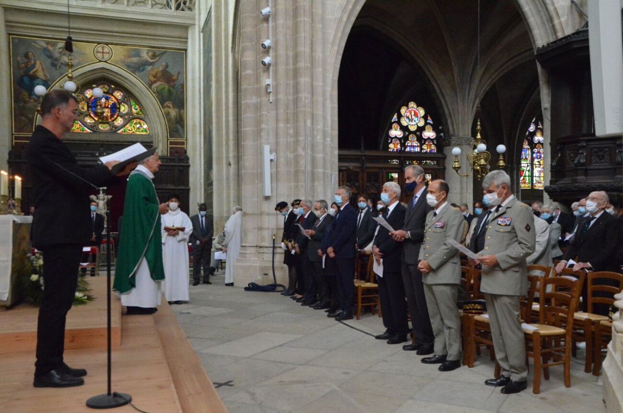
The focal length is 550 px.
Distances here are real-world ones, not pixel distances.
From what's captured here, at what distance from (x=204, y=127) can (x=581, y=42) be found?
46.9 feet

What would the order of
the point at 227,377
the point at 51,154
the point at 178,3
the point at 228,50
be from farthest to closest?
the point at 178,3
the point at 228,50
the point at 227,377
the point at 51,154

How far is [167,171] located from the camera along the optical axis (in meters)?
21.8

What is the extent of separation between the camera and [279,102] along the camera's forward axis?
1109 centimetres

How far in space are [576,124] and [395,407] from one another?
8986mm

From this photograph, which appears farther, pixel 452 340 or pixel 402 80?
pixel 402 80

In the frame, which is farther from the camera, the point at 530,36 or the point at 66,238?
the point at 530,36

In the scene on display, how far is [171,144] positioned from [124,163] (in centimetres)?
2008

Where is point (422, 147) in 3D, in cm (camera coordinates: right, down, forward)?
(465, -248, 2311)

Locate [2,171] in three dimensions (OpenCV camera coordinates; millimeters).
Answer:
(-2808, -316, 5008)

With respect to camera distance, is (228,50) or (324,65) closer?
(324,65)

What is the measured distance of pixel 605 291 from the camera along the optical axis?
5387 mm

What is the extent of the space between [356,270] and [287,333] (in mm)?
2323

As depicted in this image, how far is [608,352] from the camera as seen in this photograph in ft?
11.3

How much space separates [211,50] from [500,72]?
9.87 metres

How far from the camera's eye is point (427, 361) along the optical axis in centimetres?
517

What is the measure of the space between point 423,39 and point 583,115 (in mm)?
7862

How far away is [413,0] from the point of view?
16.8 m

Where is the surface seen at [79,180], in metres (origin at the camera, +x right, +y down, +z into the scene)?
(-1.25, -0.14, 2.97)

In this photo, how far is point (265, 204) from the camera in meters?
11.1

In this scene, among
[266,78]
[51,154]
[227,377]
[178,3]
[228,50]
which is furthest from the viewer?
[178,3]

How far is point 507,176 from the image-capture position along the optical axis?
4465 mm

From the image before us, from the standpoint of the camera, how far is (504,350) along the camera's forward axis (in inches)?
174
